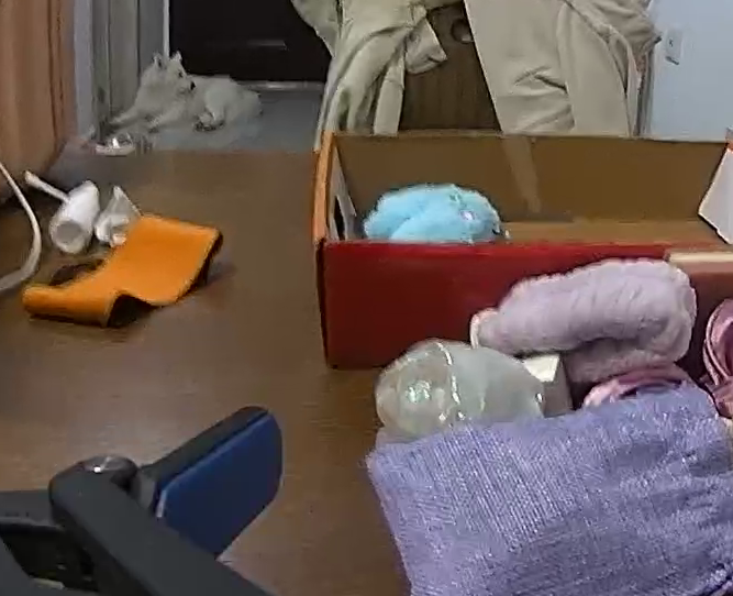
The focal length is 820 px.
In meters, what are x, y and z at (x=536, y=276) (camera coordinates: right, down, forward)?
(0.086, -0.011, 0.409)

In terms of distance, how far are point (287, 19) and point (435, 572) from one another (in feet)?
15.731

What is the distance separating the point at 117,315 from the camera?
0.485m

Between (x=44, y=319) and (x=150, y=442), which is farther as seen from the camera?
(x=44, y=319)

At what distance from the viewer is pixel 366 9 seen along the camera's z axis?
126.0 cm

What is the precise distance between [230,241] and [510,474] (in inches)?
14.30

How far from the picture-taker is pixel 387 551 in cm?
30.6

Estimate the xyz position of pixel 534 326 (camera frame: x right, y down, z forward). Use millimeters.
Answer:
(74, 13, 359)

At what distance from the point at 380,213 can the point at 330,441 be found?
224mm

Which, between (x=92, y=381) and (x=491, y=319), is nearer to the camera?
(x=491, y=319)

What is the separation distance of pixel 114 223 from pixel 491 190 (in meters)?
0.286

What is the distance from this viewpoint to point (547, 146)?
61.2 cm

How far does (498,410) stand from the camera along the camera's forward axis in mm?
312

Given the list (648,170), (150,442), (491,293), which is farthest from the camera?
(648,170)

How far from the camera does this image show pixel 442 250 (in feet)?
1.322

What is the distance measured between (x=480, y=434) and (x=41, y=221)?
18.08 inches

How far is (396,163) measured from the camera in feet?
2.008

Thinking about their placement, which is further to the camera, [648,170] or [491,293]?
[648,170]

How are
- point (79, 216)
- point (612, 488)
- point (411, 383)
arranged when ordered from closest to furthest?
1. point (612, 488)
2. point (411, 383)
3. point (79, 216)

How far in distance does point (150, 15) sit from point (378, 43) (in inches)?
142.52

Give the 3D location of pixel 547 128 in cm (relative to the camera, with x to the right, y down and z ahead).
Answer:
(28.7, -27.2, 127.2)

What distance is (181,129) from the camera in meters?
3.884

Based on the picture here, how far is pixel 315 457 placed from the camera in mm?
362
